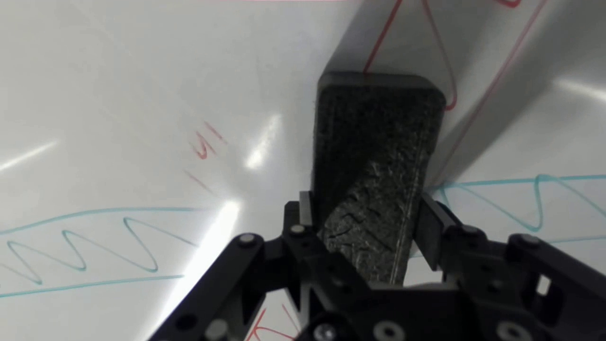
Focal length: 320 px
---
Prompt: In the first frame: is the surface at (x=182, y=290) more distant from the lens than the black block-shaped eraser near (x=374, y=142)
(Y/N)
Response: Y

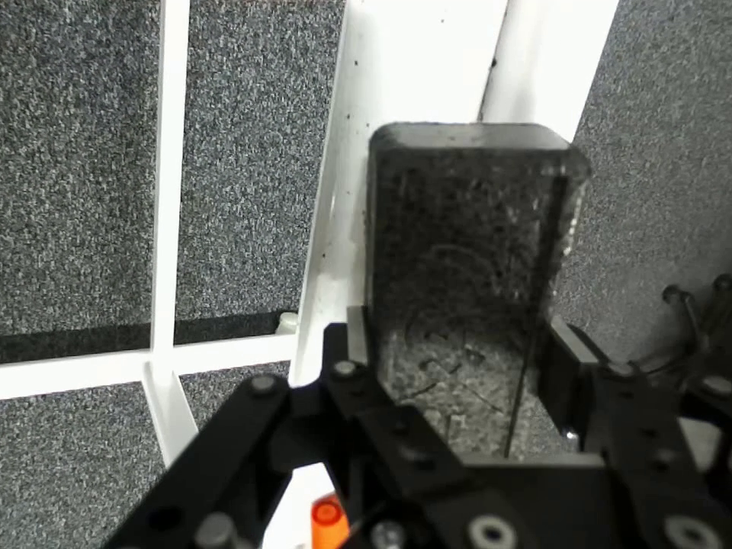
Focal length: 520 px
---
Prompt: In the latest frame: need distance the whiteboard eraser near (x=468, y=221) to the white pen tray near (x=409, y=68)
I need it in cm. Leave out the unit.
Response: 7

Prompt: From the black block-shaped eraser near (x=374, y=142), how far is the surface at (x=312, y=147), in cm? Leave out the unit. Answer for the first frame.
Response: 3

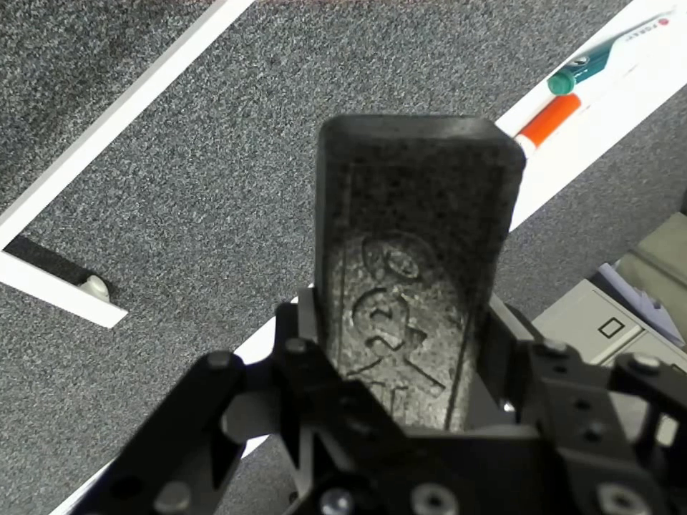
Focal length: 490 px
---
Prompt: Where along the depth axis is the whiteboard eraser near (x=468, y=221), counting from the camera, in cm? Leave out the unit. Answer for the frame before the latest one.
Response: 13

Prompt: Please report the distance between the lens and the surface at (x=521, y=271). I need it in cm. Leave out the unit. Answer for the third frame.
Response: 227

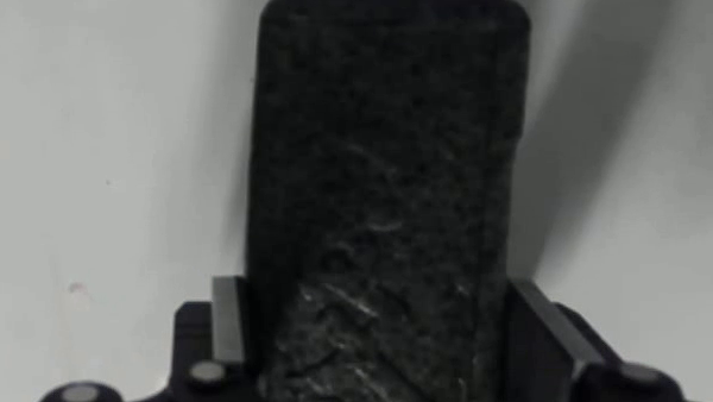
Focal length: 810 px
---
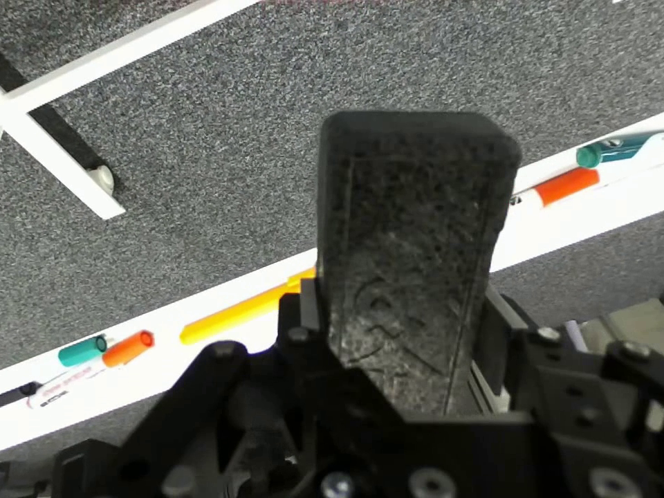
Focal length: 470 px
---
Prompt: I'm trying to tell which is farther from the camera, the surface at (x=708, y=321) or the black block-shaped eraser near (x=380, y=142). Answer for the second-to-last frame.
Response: surface at (x=708, y=321)

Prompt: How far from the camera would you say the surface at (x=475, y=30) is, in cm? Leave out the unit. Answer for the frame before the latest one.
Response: 15

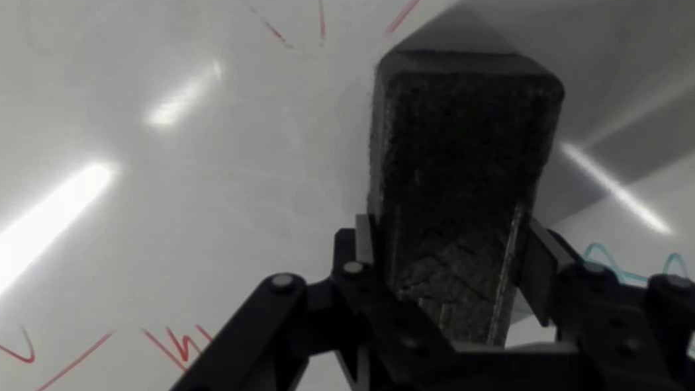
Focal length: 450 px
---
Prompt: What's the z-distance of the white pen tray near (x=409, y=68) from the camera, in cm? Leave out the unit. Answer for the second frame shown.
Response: 17

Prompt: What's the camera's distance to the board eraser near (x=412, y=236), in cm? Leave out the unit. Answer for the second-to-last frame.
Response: 14

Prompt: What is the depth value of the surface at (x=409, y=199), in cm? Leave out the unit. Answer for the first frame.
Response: 15

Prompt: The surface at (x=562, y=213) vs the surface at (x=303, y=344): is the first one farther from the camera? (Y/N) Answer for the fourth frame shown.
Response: Y

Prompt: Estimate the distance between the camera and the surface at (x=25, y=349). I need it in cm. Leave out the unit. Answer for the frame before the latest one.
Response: 165

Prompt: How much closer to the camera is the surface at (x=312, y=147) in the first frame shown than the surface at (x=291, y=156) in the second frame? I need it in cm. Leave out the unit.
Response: 85

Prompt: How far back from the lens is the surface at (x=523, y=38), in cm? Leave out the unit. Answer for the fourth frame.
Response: 16

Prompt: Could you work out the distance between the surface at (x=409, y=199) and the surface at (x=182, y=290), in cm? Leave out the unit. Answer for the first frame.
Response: 17

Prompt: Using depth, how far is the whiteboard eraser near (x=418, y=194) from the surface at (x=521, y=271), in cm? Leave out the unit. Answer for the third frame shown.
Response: 227

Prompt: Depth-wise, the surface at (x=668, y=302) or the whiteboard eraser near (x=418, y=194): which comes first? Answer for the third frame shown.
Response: whiteboard eraser near (x=418, y=194)

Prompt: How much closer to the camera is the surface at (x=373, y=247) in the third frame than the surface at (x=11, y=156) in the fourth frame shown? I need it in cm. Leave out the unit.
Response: 3

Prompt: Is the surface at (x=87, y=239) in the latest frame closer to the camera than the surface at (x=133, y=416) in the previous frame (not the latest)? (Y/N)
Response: Y

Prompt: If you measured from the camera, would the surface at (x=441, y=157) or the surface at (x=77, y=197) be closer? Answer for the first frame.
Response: surface at (x=441, y=157)

